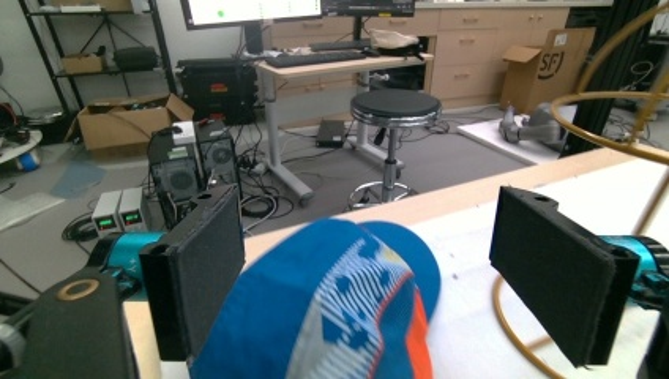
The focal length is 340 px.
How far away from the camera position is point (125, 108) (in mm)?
2235

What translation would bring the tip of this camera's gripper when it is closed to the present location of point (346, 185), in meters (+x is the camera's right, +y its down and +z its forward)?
(0.059, -0.021, 1.722)

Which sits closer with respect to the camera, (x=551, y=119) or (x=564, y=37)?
(x=551, y=119)

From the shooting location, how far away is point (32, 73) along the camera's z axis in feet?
7.813

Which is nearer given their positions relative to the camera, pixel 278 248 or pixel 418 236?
pixel 278 248

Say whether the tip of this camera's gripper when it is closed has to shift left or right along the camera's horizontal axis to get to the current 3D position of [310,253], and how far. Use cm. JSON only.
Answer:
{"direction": "left", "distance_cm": 2.6}

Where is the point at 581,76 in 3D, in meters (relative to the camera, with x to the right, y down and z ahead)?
(2.004, -0.901, 2.733)

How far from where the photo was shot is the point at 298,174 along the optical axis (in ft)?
6.392

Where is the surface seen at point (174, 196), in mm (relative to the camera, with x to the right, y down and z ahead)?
(-630, 33, 1350)

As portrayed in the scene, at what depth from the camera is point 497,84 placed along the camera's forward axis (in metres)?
3.060

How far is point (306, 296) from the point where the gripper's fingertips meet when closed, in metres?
0.096

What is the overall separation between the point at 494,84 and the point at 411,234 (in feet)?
10.339

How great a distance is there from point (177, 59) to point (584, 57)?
319.9 cm

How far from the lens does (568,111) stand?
200.3 cm

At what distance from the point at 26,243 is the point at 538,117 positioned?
2781mm

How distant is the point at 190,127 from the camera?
1511 millimetres

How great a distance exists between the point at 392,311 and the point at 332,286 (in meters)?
0.051

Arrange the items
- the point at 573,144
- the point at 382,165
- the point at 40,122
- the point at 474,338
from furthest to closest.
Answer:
1. the point at 40,122
2. the point at 382,165
3. the point at 573,144
4. the point at 474,338

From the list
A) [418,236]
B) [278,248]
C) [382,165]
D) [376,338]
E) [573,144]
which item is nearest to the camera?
[376,338]

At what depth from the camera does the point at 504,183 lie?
0.540 meters

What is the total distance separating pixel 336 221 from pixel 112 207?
1.406 meters

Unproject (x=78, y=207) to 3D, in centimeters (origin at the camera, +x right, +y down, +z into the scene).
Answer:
(-125.6, 9.6, 166.7)

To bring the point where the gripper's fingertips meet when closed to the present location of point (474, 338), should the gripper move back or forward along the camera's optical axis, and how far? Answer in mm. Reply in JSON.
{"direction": "forward", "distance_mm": 168}

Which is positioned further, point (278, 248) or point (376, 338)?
point (278, 248)

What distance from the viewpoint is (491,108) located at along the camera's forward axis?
119.90 inches

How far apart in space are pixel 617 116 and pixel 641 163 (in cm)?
297.7

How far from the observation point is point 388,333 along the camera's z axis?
20.9cm
